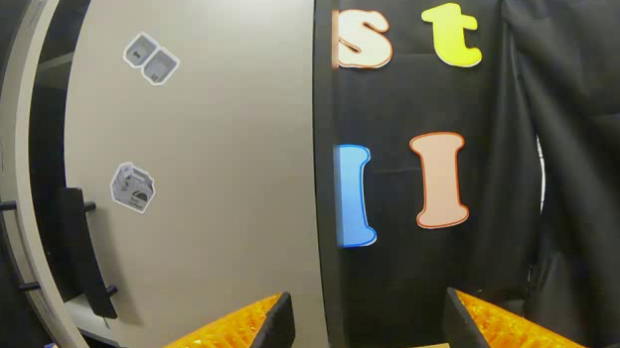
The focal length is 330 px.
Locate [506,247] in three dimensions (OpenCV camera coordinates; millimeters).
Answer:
(582, 261, 801)

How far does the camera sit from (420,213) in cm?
83.6

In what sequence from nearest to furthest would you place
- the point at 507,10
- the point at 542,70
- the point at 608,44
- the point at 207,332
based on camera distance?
1. the point at 207,332
2. the point at 608,44
3. the point at 542,70
4. the point at 507,10

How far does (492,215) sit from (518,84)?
1.600ft

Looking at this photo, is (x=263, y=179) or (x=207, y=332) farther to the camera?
(x=263, y=179)

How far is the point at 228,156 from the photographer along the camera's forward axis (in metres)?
0.250

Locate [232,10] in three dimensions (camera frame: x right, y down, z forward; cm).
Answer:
(-7.5, -15.9, 23.8)

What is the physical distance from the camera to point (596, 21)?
1.497ft

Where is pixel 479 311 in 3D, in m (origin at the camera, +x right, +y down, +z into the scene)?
(0.067, 0.066, 0.106)

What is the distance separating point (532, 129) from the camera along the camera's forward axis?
780 mm

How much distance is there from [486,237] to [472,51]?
0.678 meters

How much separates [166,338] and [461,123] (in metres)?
0.903

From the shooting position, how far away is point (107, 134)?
0.237m

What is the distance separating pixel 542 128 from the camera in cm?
73.3

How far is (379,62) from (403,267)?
0.666 m

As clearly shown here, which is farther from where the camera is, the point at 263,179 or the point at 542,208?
the point at 542,208

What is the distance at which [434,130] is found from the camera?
836 mm

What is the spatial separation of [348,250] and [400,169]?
287mm

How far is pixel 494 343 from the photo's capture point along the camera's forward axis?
8.2 cm

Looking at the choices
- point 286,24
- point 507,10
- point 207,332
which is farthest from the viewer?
point 507,10

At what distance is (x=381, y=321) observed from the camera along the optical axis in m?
0.834

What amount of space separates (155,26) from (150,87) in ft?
0.217
